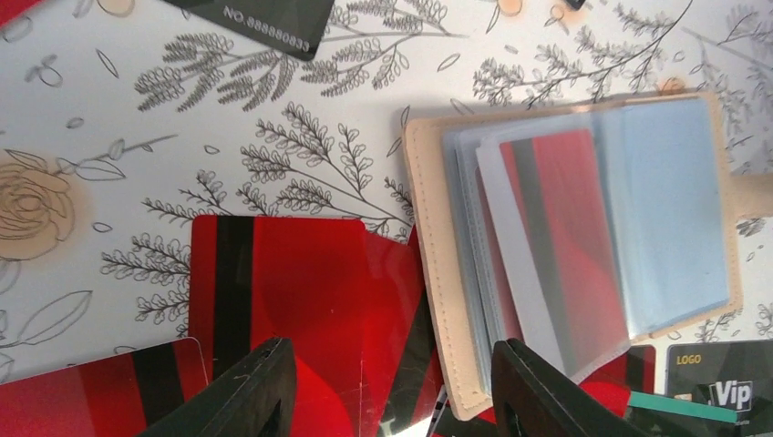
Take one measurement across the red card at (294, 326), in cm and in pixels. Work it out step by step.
Actual size: about 7.9 cm
Opposite edges: (189, 324), (431, 329)
Size in pixels = sqrt((431 - 189)^2 + (329 - 324)^2) = 242 px
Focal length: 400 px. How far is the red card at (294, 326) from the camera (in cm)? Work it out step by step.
Depth = focal length * actual size / size in pixels = 400 * 7.9 / 242 = 13.1 cm
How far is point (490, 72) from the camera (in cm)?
15.0
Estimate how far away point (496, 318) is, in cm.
13.1
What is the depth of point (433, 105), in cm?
14.3
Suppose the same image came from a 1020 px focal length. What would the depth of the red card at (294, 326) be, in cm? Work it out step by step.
Depth = focal length * actual size / size in pixels = 1020 * 7.9 / 242 = 33.3 cm
